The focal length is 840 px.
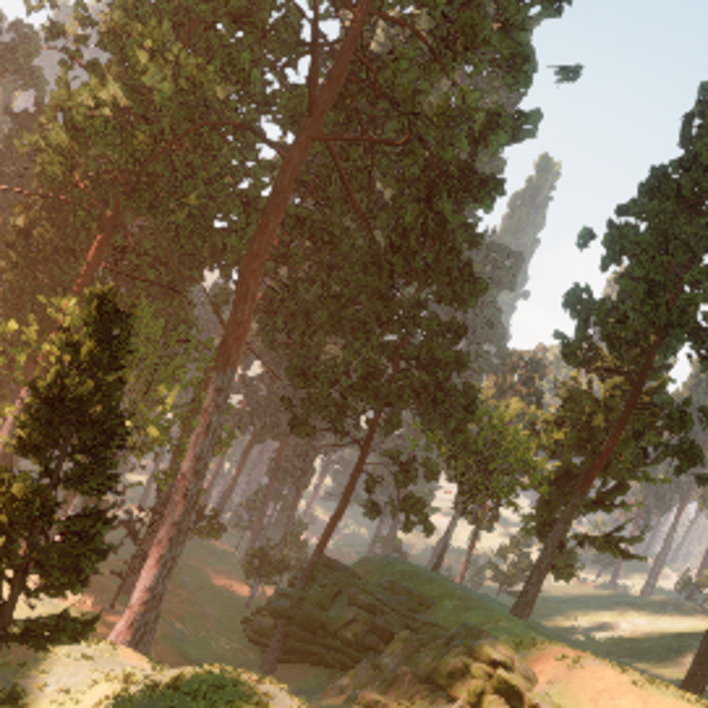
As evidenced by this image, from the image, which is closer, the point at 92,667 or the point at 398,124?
the point at 92,667

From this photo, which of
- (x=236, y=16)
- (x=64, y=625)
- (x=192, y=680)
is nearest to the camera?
(x=64, y=625)

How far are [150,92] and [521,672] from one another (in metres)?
34.4

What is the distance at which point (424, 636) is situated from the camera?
1557 inches

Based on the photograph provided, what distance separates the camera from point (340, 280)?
46.6 metres

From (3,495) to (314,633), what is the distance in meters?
22.5

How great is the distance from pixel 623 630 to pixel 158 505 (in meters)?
39.1

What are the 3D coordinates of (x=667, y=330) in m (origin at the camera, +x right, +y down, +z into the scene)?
(15.98, -0.83, 43.32)

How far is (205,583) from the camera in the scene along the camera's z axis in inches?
2401

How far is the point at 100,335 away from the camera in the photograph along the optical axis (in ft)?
85.6

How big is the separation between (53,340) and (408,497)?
25.9 m

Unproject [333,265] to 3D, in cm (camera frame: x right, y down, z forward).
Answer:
(-122, -484, 5338)

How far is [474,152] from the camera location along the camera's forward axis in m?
44.4

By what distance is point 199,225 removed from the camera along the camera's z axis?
46174 mm

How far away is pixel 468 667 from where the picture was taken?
3224cm

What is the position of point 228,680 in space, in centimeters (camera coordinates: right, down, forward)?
(-418, 1090, 2625)

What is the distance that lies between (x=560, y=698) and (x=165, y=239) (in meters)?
36.1

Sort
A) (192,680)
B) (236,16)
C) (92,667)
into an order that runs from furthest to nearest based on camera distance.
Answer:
(236,16)
(92,667)
(192,680)

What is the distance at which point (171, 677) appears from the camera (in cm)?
2759

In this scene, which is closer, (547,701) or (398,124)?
(547,701)

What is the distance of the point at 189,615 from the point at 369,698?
63.8 feet

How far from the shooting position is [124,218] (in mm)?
56948

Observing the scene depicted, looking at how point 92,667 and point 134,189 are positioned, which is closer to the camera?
point 92,667
